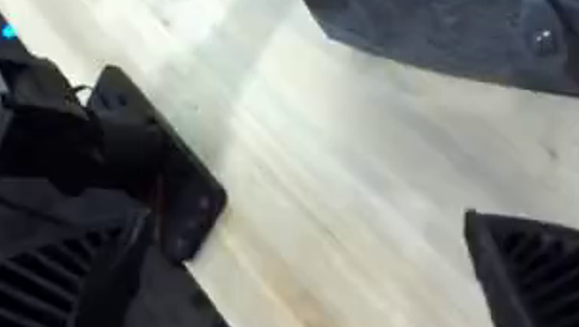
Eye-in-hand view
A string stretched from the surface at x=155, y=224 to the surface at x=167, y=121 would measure 8.8 centimetres.
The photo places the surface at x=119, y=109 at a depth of 60.8 centimetres.
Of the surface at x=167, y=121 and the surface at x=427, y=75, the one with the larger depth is the surface at x=167, y=121.
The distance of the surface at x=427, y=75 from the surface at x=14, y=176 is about 28.4 centimetres.
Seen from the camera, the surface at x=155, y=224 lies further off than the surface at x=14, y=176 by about 8.6 centimetres.
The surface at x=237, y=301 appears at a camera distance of 51.4 centimetres.
